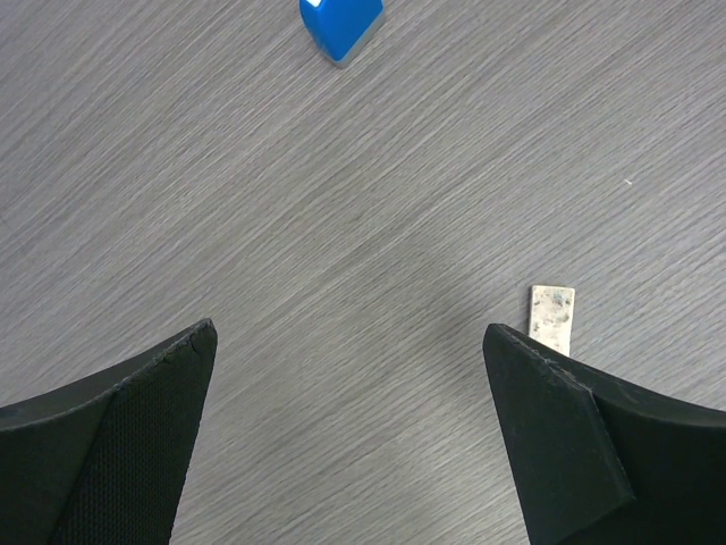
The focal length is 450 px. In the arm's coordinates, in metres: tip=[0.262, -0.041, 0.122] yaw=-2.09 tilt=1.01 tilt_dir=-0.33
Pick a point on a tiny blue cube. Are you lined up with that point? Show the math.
Tiny blue cube: at (342, 25)
Going straight down, the gripper lands at: (407, 326)
Offset right in the image ≈ -0.029 m
Offset up in the image ≈ 0.166 m
Image right, in the arm's axes = (cos(yaw), sin(yaw)) = (cos(-2.09), sin(-2.09)) = (-0.496, -0.868)
Image up, in the arm's axes = (-sin(yaw), cos(yaw)) = (0.868, -0.496)
Move = offset right * image right + offset up * image up = -0.029 * (-0.496, -0.868) + 0.166 * (0.868, -0.496) = (0.158, -0.057) m
New position = tip + move = (0.262, -0.041) + (0.158, -0.057) = (0.420, -0.098) m
Distance to move = sqrt(0.158^2 + (-0.057)^2) = 0.168 m
Lined up (within 0.02 m)? 0.168 >= 0.02, so no
